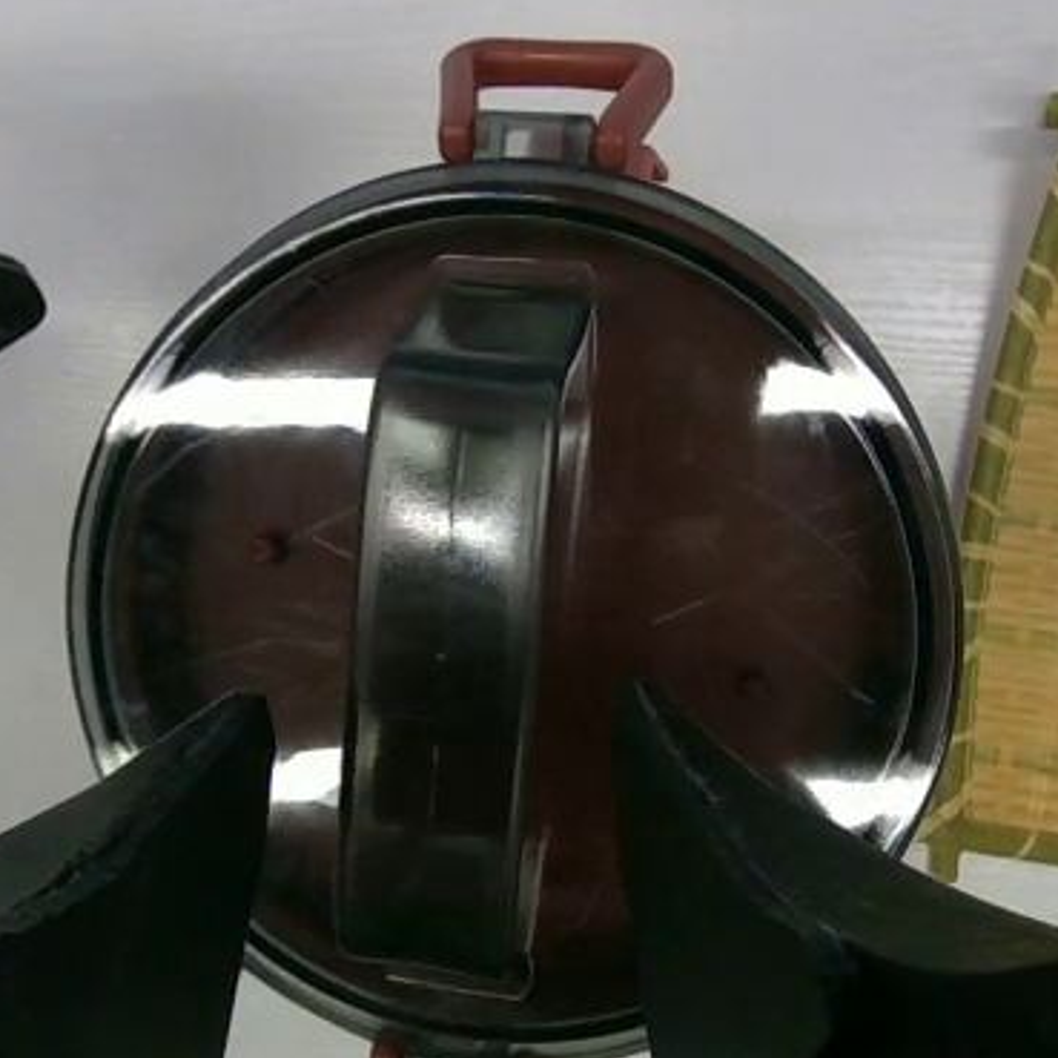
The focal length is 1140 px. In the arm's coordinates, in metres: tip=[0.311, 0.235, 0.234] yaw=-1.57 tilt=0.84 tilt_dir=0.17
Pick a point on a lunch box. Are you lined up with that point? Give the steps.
Lunch box: pixel (789, 563)
Spot straight below the gripper: (439, 717)
Gap right in the image ≈ 0.046 m
Gap up in the image ≈ 0.019 m
Image right, in the arm's axes = (cos(yaw), sin(yaw)) = (cos(-1.57), sin(-1.57)) = (0.001, -1.000)
Image up, in the arm's axes = (-sin(yaw), cos(yaw)) = (1.000, 0.001)
Move = gap right * image right + gap up * image up = 0.046 * (0.001, -1.000) + 0.019 * (1.000, 0.001) = (0.019, -0.046) m
New position = tip + move = (0.311, 0.235) + (0.019, -0.046) = (0.330, 0.189) m
Length of the move = sqrt(0.019^2 + (-0.046)^2) = 0.050 m
Lined up (within 0.02 m)? 0.050 >= 0.02, so no
